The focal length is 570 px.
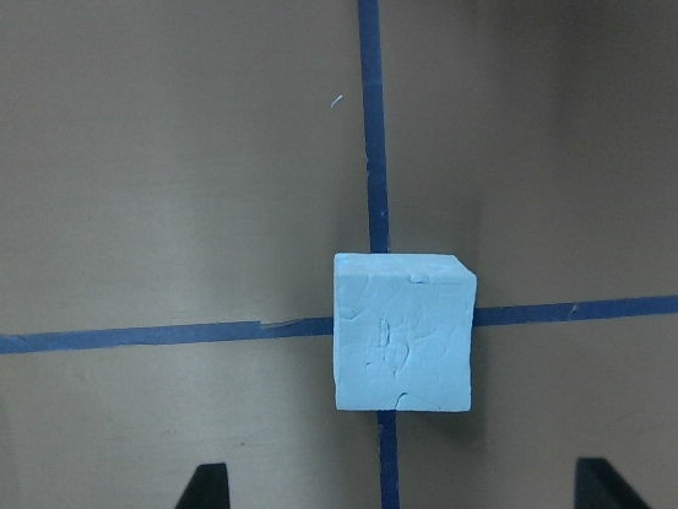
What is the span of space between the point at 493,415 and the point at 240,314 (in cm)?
13.9

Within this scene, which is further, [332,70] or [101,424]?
[101,424]

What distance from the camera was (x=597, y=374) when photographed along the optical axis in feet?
0.937

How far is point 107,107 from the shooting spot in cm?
27.0

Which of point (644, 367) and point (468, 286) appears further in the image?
point (644, 367)

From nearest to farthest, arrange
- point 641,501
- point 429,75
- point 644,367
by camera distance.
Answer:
1. point 641,501
2. point 429,75
3. point 644,367

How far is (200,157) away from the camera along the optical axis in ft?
0.894

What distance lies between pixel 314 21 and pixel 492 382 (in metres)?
0.194

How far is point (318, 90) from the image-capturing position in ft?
0.871

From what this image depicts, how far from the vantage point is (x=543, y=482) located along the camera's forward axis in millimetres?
296

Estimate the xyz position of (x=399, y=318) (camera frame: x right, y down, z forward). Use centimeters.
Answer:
(2.5, 2.7, 23.6)

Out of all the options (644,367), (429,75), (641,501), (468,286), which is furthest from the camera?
(644,367)

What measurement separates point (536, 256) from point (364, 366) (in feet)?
0.342

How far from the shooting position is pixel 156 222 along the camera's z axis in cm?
27.8

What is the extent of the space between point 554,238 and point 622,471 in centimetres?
13.1

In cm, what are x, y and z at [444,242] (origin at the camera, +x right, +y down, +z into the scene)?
(5.1, -0.6, 27.5)

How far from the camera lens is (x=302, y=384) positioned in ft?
0.949

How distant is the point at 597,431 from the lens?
291 mm

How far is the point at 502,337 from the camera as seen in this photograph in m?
0.283

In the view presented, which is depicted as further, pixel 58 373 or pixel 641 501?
pixel 58 373

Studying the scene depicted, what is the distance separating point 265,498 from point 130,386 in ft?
0.301

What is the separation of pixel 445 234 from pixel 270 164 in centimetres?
9.0

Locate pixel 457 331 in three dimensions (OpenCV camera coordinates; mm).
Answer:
(50, 32, 237)
